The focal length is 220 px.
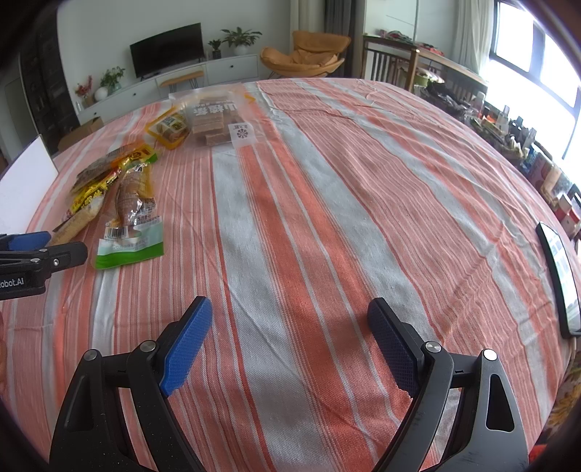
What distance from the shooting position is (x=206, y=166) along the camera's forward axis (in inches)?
8.06

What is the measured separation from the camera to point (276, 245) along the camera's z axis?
0.145 metres

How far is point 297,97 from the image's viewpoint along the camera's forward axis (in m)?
0.339

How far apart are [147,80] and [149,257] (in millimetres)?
2861

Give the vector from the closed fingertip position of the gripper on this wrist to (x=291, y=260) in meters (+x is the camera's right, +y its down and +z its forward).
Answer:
(0.001, -0.024, 0.009)

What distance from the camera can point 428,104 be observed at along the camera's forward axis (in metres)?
0.397

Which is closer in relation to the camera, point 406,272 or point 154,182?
point 406,272

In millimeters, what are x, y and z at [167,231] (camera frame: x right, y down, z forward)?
(-93, -8, 154)

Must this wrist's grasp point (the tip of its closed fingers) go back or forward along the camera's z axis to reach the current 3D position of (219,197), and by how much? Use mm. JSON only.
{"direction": "forward", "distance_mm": 46}

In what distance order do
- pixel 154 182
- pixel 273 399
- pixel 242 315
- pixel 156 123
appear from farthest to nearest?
1. pixel 156 123
2. pixel 154 182
3. pixel 242 315
4. pixel 273 399

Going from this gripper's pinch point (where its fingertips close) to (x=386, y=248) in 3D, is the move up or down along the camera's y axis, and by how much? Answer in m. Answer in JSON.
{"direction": "up", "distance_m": 0.031}

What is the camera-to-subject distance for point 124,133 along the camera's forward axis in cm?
30.3

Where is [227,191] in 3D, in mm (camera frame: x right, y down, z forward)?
(-51, -42, 180)

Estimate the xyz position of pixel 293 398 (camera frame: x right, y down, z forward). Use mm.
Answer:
(2, 76, 89)

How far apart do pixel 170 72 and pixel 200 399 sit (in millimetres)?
2880

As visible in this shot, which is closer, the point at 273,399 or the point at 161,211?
the point at 273,399

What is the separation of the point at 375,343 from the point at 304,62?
224.2 cm

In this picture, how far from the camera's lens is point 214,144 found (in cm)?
22.9

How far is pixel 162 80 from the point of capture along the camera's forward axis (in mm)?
1768

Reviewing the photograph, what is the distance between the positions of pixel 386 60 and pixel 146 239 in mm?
2293

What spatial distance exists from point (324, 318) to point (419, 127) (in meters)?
0.336

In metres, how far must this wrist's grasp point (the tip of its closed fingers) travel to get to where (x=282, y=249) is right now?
0.034

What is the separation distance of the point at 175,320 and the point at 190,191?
11.6 centimetres

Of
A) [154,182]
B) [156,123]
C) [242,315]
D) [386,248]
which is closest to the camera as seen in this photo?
[242,315]

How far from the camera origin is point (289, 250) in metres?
0.143

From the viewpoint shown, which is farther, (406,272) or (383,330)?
(406,272)

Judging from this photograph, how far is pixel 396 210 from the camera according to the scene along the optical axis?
0.538ft
